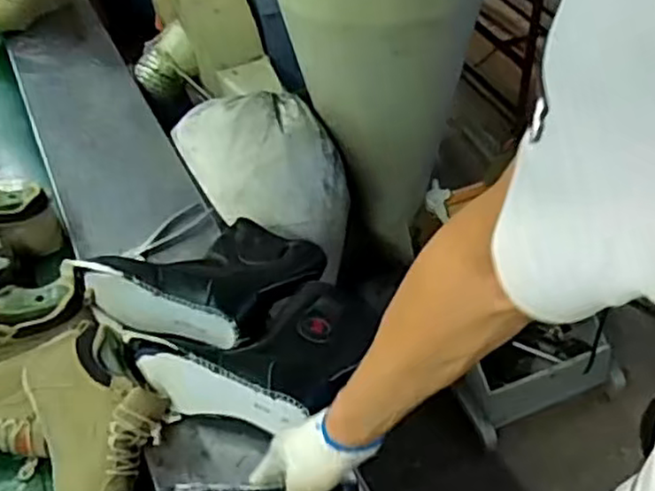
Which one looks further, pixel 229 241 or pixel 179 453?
pixel 229 241

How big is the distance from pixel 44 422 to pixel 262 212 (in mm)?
540

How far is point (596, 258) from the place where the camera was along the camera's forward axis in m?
0.253

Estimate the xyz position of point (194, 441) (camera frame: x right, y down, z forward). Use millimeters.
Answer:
(-169, 249, 888)

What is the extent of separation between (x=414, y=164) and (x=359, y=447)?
845 mm

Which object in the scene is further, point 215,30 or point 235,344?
point 215,30

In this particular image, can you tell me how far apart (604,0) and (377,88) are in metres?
1.021

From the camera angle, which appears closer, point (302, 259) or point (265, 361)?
point (265, 361)

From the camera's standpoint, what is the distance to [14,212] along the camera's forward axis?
1.133m

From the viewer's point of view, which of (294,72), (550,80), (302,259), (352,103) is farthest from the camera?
(294,72)

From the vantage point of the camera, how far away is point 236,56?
1523 mm

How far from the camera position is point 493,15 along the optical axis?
2.408 meters

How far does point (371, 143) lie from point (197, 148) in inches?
12.82

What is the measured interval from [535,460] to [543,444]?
0.045 m

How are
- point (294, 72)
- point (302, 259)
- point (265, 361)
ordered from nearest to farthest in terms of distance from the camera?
point (265, 361) → point (302, 259) → point (294, 72)

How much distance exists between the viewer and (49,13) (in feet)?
5.757

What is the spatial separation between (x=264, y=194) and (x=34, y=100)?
0.605m

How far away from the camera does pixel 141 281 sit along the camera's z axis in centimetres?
96.8

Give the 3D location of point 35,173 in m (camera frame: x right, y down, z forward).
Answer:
(-0.574, -0.141, 1.391)

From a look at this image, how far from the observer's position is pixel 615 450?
149.9 centimetres

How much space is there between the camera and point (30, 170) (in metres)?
1.400

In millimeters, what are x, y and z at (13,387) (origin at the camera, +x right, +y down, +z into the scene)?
(-400, 181, 900)

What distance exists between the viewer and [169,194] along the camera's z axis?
4.037 feet
